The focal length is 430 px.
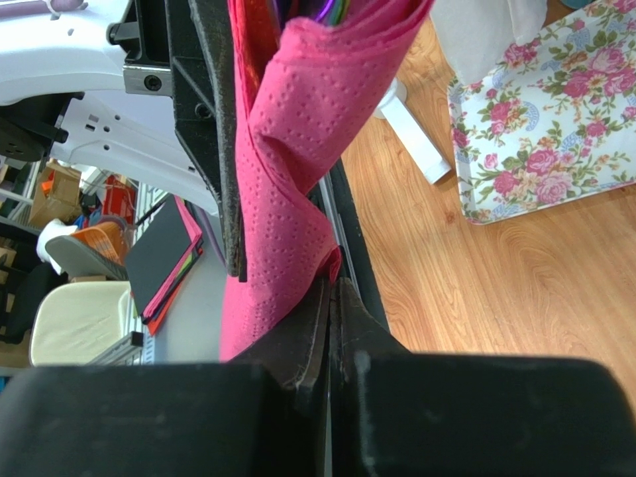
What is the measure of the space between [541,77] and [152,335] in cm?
78.6

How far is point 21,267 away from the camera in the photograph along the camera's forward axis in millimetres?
3707

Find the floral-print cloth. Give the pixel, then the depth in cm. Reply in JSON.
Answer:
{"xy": [607, 99], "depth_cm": 40.4}

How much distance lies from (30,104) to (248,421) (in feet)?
1.492

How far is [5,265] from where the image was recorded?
3623 millimetres

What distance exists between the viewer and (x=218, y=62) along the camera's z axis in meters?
0.098

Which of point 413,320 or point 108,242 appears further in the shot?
point 108,242

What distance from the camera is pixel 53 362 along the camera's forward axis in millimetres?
1349

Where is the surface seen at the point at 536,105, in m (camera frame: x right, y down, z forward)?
(0.237, -0.144, 0.453)

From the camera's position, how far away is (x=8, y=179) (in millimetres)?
3929

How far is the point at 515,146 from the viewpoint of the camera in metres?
0.456

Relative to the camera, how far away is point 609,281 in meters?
0.356

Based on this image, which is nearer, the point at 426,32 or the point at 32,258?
the point at 426,32

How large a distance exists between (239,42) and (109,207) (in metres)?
3.408

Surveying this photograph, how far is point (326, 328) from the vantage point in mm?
100

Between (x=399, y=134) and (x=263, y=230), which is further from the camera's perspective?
(x=399, y=134)

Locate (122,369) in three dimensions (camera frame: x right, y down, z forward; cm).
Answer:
(-1.6, 1.0, 3.4)
